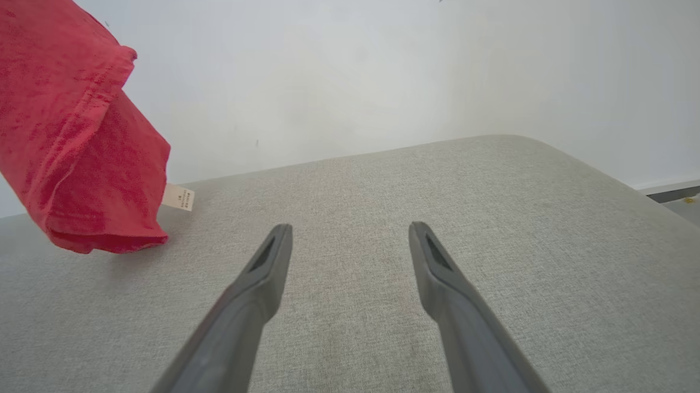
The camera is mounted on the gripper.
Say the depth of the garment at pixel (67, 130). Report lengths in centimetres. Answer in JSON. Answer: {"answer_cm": 20.2}
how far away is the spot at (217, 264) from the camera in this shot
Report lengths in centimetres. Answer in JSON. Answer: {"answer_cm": 25.6}
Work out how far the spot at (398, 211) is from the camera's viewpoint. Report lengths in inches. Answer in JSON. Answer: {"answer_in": 11.5}
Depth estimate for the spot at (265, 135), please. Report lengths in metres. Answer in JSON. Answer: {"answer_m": 0.611}
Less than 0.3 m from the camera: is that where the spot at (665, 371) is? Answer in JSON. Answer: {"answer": true}
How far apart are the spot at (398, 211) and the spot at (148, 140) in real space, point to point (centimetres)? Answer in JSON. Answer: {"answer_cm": 24.1}
